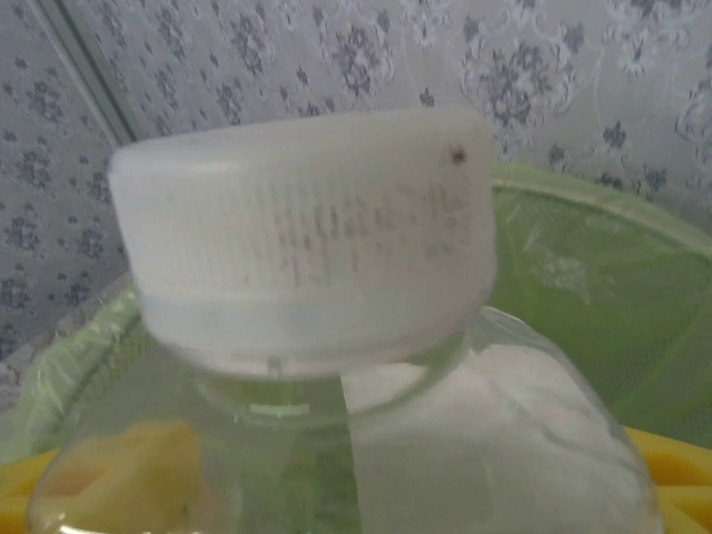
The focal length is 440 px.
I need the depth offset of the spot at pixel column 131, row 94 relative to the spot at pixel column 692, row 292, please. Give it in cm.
40.0
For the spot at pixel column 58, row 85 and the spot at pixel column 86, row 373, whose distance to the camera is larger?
spot at pixel column 58, row 85
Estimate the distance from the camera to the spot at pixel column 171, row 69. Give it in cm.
46.2
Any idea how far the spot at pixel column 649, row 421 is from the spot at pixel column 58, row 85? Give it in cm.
68.5
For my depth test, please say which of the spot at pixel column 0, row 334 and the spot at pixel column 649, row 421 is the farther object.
spot at pixel column 0, row 334
